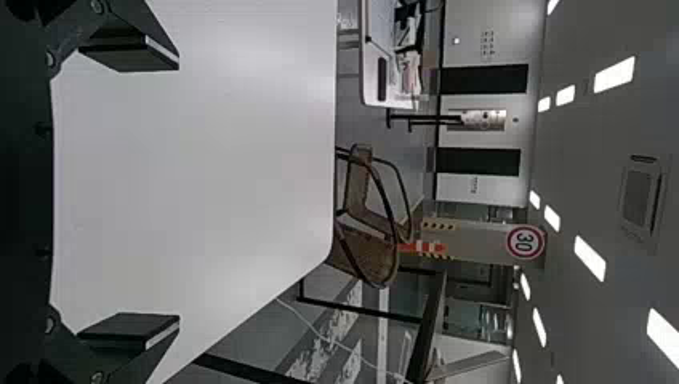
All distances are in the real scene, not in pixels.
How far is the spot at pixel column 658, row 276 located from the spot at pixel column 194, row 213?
approximately 410 cm
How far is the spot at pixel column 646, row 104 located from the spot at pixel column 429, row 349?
approximately 389 cm
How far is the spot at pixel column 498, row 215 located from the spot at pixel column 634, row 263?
approximately 615 cm
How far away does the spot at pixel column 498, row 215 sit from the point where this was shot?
approximately 952 cm
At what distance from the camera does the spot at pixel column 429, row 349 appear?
approximately 123 cm
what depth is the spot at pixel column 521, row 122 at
approximately 913 cm
